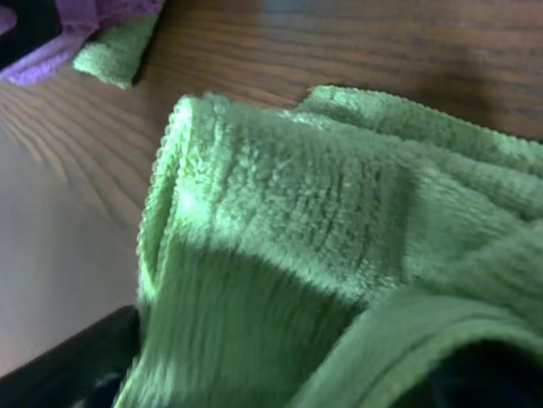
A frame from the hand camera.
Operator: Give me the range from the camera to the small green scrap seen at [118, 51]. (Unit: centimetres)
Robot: The depth is 23.3 cm.
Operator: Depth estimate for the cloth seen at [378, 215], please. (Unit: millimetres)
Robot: The cloth seen at [378, 215] sits about 98 mm away.
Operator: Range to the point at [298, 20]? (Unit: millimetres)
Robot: Around 163 mm.
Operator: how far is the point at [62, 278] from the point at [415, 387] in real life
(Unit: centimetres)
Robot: Roughly 27.8 cm in a straight line.
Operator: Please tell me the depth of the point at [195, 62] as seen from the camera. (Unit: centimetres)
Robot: 20.8 cm, roughly.
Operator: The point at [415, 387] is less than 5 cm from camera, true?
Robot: Nope.
